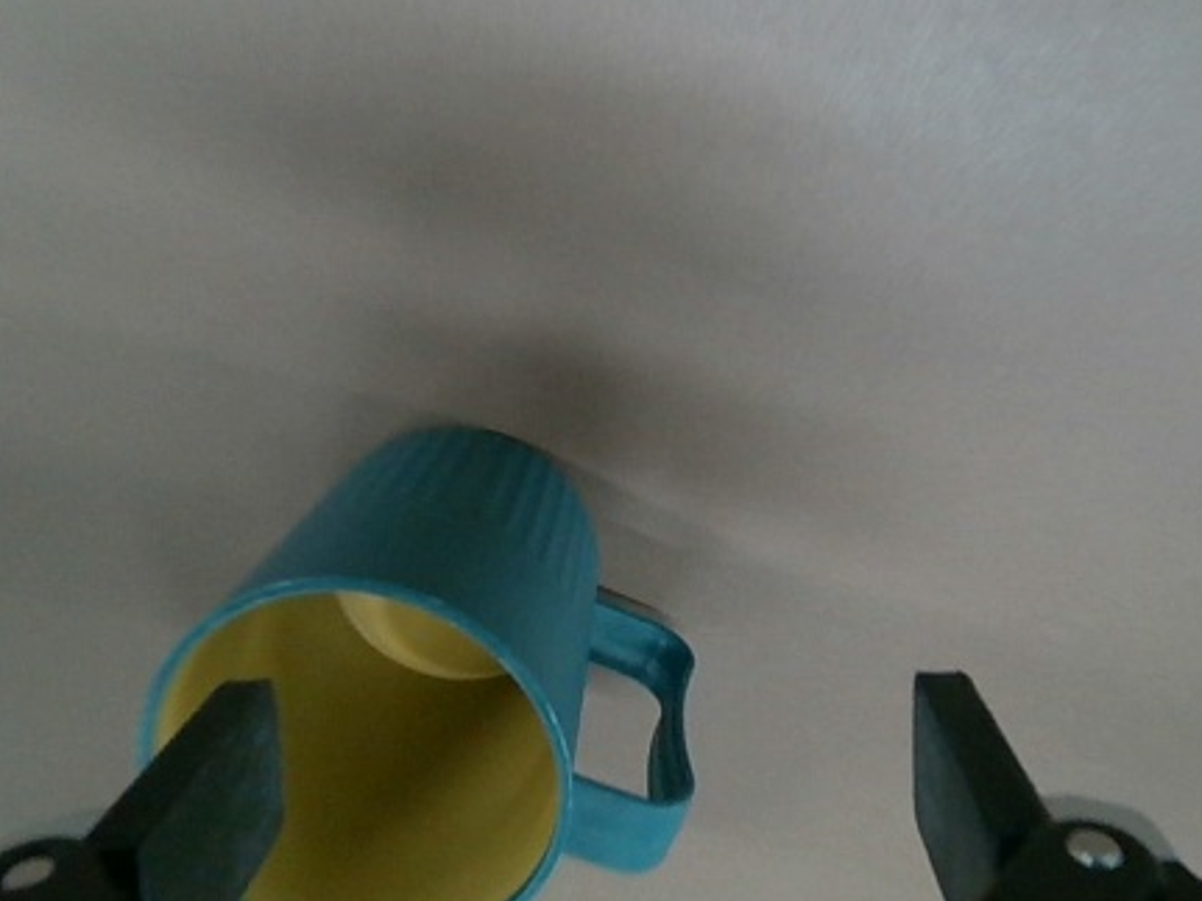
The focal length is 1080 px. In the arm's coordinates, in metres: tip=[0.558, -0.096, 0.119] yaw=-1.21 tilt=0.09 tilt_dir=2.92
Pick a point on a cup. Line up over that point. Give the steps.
Cup: at (433, 788)
Where the gripper would land: (646, 437)
Gap right in the image ≈ -0.049 m
Gap up in the image ≈ -0.072 m
Image right, in the arm's axes = (cos(yaw), sin(yaw)) = (cos(-1.21), sin(-1.21)) = (0.353, -0.936)
Image up, in the arm's axes = (-sin(yaw), cos(yaw)) = (0.936, 0.353)
Move = gap right × image right + gap up × image up = -0.049 × (0.353, -0.936) + (-0.072) × (0.936, 0.353) = (-0.085, 0.020) m
New position = tip + move = (0.558, -0.096) + (-0.085, 0.020) = (0.473, -0.076) m
Length of the move = √((-0.085)² + 0.020²) = 0.087 m
Lined up before moving (within 0.02 m)? 0.087 ≥ 0.02, so no
